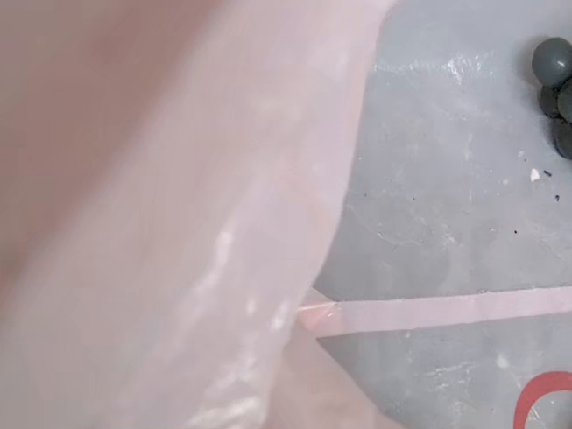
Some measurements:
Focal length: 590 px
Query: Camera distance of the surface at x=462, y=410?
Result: About 18.4 centimeters
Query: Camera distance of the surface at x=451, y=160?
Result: About 22.3 centimeters
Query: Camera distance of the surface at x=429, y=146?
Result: About 22.3 centimeters
